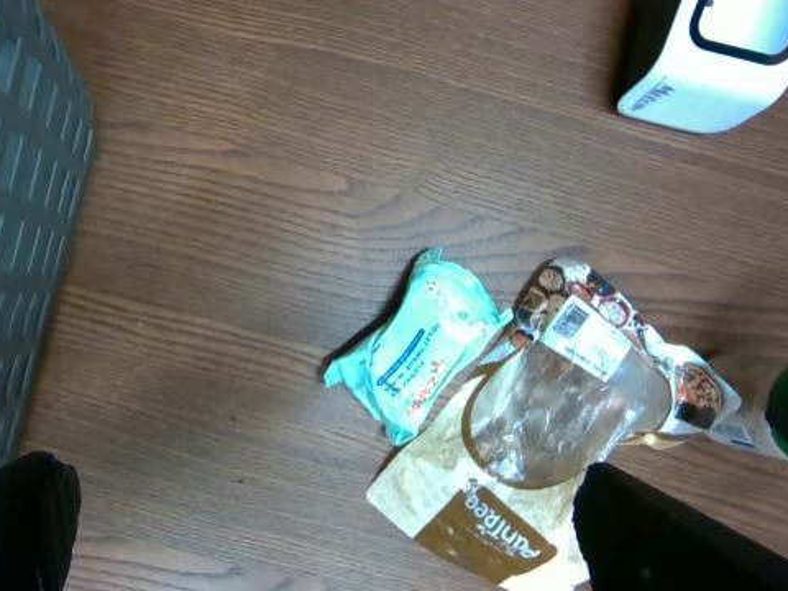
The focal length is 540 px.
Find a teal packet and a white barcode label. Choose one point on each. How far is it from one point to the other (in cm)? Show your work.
Teal packet: at (398, 368), depth ≈ 35.4 cm
White barcode label: at (580, 335), depth ≈ 35.9 cm
Offset in the image plane ≈ 12.6 cm
Depth offset = 35.9 − 35.4 = 0.5 cm
Straight-line distance = √(offset in the image plane² + depth offset²) = √(12.6² + 0.5²) = 12.6 cm
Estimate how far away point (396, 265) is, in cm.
38.8
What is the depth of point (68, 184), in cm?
33.6
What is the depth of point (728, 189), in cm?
40.8
